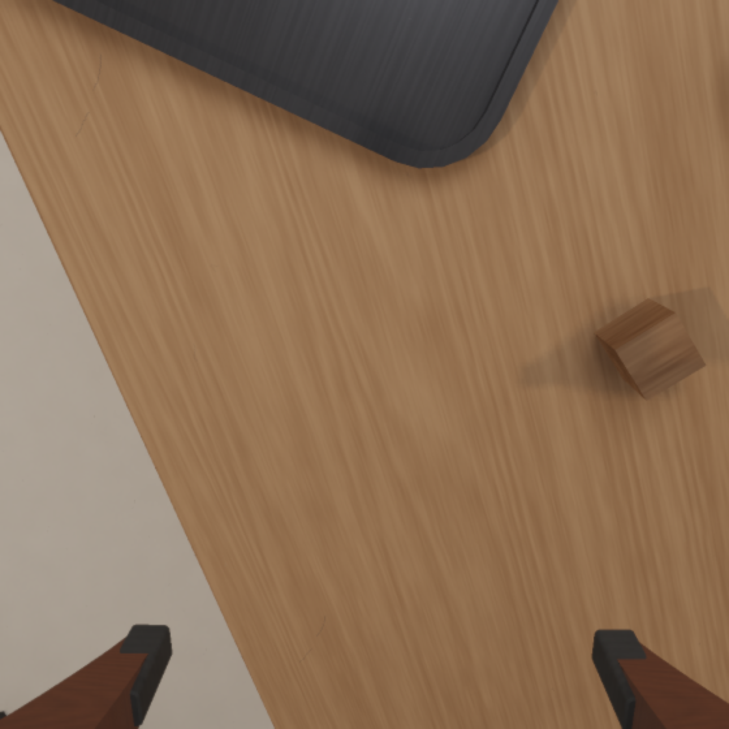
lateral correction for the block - Right.
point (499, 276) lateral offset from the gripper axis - 1.9 inches right.
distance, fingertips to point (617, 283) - 7.0 inches.
